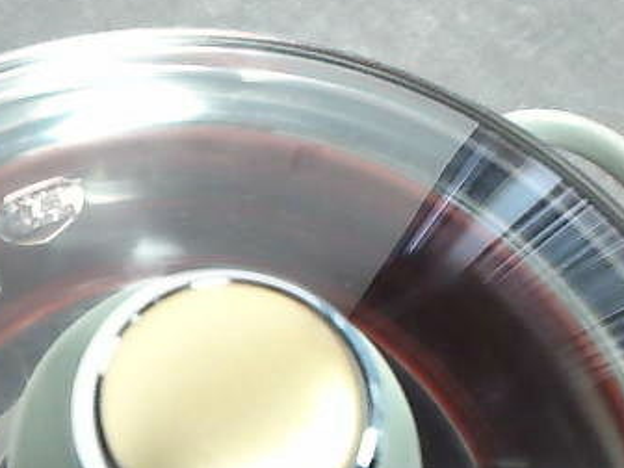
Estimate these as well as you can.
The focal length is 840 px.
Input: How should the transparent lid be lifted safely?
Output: It should be grasped firmly by its central knob and raised slowly, as glass may break if dropped.
Input: Can you tell if the knob at pixel (231, 463) is closer to the camera than point (2, 153)? Write 1 for yes and 0 for no.
Output: 1
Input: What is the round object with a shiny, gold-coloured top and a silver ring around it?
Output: The knob of a lid
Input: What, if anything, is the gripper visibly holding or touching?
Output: No gripper fingers are visible in the photo, so nothing can be seen to be held or touched.
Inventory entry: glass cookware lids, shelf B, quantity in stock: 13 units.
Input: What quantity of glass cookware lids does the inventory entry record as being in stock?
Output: The inventory entry records 13 units in stock.
